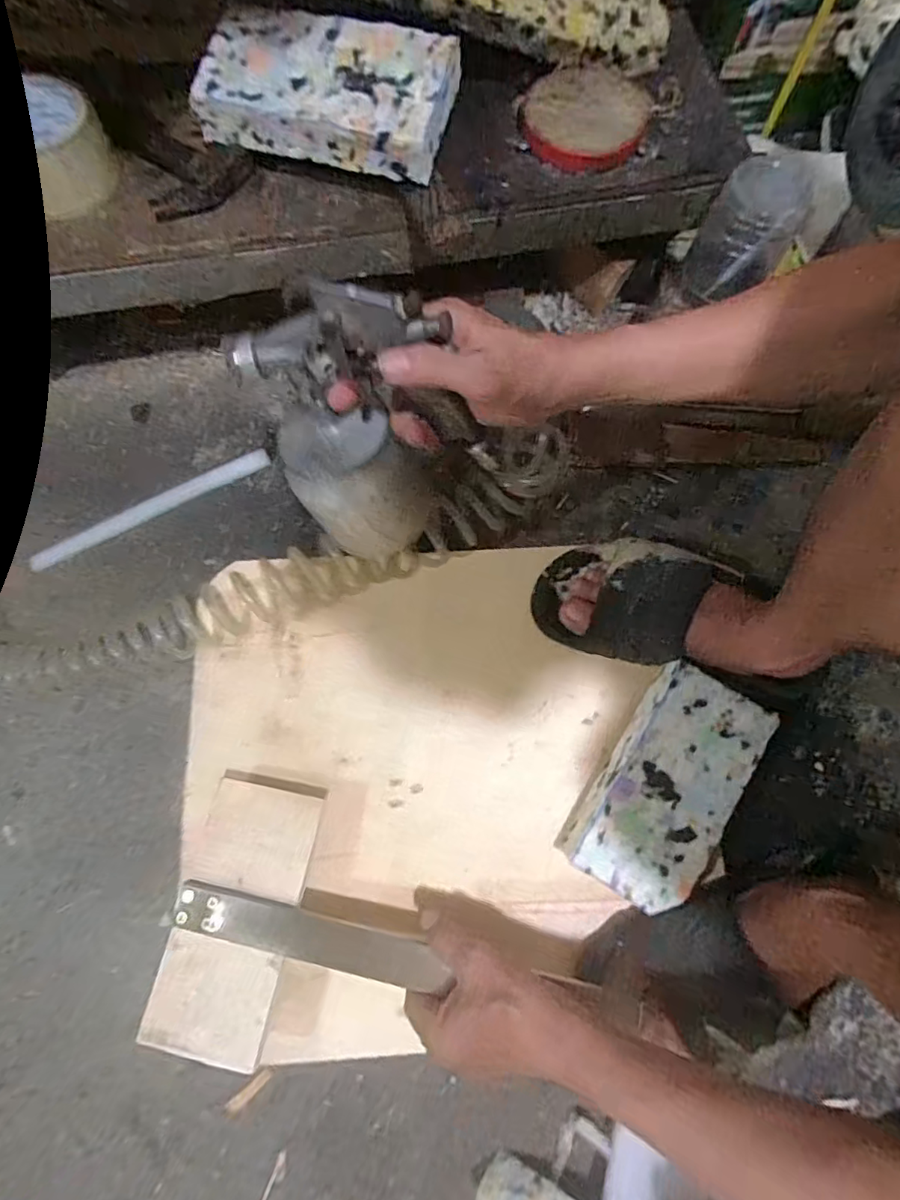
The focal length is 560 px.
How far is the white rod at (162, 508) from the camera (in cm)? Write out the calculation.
Opposite edges: (29, 566), (268, 456)
True size ≈ 27.3 cm
Size in the image = √((268 - 29)² + (566 - 456)²) = 263 px
Distance = focal length × true size / size in the image = 560 × 27.3 / 263 = 58.1 cm
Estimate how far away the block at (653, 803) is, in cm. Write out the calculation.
Opposite edges: (734, 691), (616, 895)
True size ≈ 19.9 cm
Size in the image = √((734 - 616)² + (895 - 691)²) = 236 px
Distance = focal length × true size / size in the image = 560 × 19.9 / 236 = 47.2 cm
